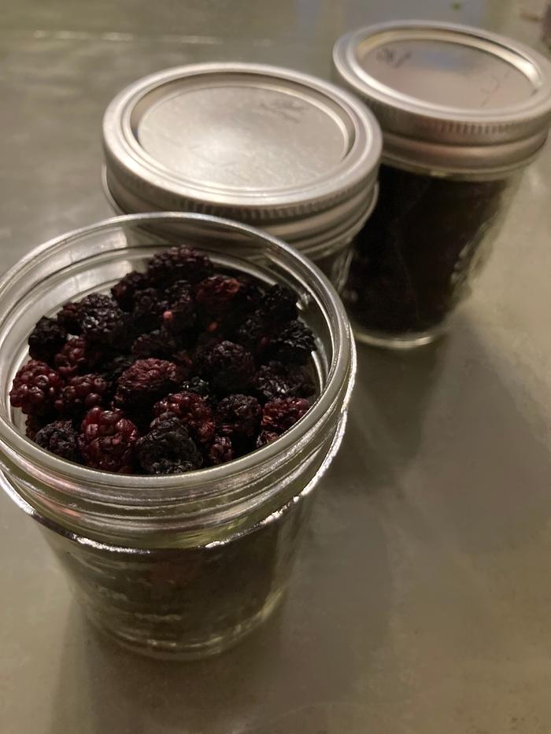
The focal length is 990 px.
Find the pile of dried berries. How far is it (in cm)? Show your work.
Pixel: (166, 369)
Edges: (12, 400), (312, 341)
Size in the image = √((312 − 12)² + (400 − 341)²) = 306 px
Actual size ≈ 6.7 cm
Distance from the camera = focal length × actual size / size in the image = 990 × 6.7 / 306 = 21.7 cm
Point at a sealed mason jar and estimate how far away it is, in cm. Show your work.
Pixel: (247, 153)
Edges: (103, 122), (375, 181)
Size in the image = √((375 − 103)² + (181 − 122)²) = 278 px
Actual size ≈ 7.3 cm
Distance from the camera = focal length × actual size / size in the image = 990 × 7.3 / 278 = 26.0 cm
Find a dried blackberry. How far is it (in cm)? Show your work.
Pixel: (108, 440)
Edges: (91, 409), (124, 473)
Size in the image = √((124 − 91)² + (473 − 409)²) = 72 px
Actual size ≈ 1.5 cm
Distance from the camera = focal length × actual size / size in the image = 990 × 1.5 / 72 = 20.6 cm
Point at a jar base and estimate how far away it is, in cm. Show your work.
Pixel: (183, 647)
Edges: (102, 634), (274, 610)
Size in the image = √((274 − 102)² + (634 − 610)²) = 174 px
Actual size ≈ 4.2 cm
Distance from the camera = focal length × actual size / size in the image = 990 × 4.2 / 174 = 23.9 cm
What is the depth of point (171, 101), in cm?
27.8
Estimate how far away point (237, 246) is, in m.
0.238
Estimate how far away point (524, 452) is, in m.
0.295
